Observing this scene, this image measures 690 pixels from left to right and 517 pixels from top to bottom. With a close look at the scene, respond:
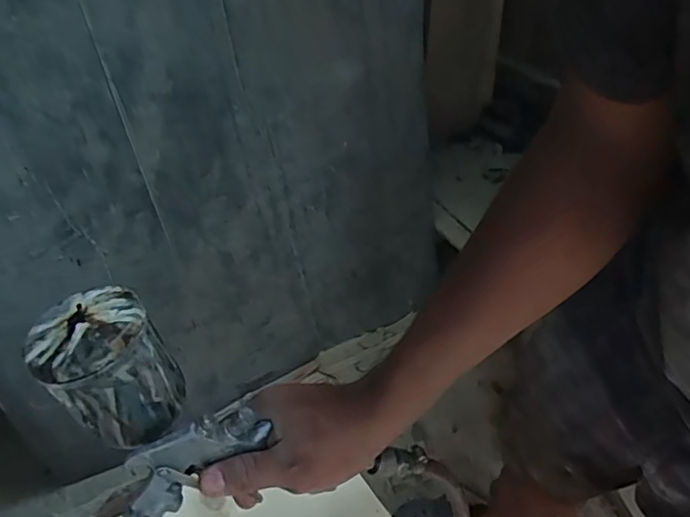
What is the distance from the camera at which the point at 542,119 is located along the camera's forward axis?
5.365 ft

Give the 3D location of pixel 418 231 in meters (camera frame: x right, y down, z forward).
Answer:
(0.202, -0.073, 1.533)

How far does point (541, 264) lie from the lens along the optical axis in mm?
382

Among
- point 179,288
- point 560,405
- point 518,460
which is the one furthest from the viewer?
point 179,288

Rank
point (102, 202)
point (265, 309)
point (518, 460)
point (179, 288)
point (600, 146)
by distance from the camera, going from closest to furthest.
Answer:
point (600, 146) → point (518, 460) → point (102, 202) → point (179, 288) → point (265, 309)

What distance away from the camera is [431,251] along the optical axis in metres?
1.581

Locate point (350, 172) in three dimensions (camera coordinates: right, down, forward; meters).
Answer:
(0.013, -0.204, 1.323)

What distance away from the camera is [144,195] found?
1075mm

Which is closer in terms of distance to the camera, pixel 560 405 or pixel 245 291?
pixel 560 405

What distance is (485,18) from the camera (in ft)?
4.994

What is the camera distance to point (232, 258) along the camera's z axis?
1.274m

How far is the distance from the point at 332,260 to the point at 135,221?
1.675 feet

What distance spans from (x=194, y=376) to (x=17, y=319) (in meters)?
0.420

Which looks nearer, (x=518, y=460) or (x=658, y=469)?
(x=658, y=469)

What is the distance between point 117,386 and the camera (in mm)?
357

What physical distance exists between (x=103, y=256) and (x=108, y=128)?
24.8 centimetres

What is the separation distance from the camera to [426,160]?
1461 mm

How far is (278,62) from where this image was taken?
1067 mm

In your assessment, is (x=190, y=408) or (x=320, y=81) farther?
(x=190, y=408)

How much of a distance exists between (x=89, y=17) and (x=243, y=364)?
0.834 m

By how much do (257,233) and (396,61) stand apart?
0.507m

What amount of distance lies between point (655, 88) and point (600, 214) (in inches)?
3.75

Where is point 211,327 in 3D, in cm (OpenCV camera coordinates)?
(-31.3, 16.2, 130.5)
